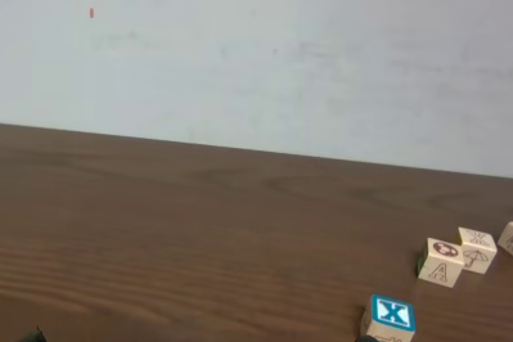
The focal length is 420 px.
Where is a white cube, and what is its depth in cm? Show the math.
Position in the image: (477, 242)
Endpoints: (478, 232), (478, 271)
Size in the image = 271 - 232 = 39 px
Actual size ≈ 3.8 cm
Depth = focal length * actual size / size in the image = 420 * 3.8 / 39 = 40.9 cm
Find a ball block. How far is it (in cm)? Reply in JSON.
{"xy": [390, 324], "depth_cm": 29.2}
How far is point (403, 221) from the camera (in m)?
0.47
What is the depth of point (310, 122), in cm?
57.8
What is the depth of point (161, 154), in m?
0.57
